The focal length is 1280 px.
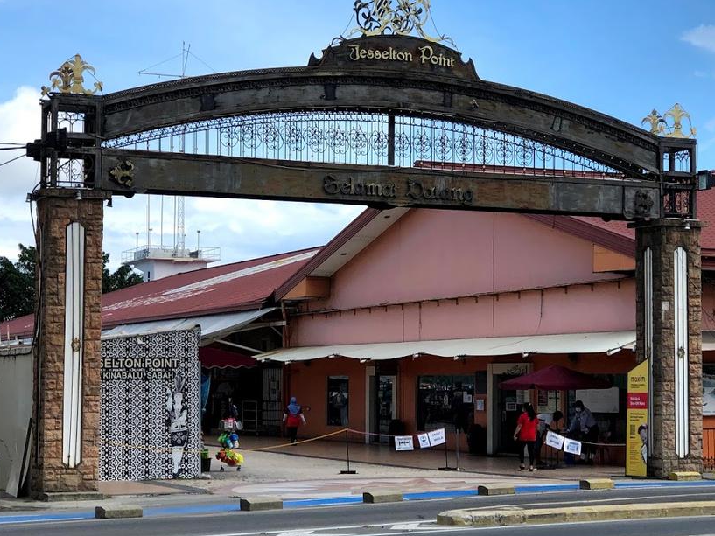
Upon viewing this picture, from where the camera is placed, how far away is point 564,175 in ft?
83.1

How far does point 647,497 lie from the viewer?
2046cm

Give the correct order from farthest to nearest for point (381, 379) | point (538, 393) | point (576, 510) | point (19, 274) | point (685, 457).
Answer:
point (19, 274), point (381, 379), point (538, 393), point (685, 457), point (576, 510)

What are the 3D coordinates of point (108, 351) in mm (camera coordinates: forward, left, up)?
(24704, 4775, -1597)

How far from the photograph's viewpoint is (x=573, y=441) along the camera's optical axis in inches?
1088

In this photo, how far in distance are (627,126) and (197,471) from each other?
437 inches

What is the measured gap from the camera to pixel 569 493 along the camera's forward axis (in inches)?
860

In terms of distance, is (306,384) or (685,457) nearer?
(685,457)

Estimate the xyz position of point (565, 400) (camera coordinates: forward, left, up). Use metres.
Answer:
(30.91, -5.03, -3.19)

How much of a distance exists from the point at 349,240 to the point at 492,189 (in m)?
14.2

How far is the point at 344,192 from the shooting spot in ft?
76.5

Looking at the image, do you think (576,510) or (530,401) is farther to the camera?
(530,401)

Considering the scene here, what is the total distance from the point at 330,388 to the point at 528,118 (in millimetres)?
19335

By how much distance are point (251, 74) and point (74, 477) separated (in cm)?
755

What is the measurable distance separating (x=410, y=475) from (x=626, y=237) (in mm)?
6960

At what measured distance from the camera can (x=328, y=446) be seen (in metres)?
38.6

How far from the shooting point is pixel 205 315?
4251 cm

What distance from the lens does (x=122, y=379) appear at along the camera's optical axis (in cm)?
2478

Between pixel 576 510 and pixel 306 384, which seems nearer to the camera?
pixel 576 510

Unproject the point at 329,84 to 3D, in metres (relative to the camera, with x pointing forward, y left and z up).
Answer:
(23.18, 0.51, 3.33)

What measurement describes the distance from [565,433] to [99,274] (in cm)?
1282

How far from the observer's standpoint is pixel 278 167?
22897mm

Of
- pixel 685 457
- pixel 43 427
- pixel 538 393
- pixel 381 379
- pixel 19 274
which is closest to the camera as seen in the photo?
pixel 43 427
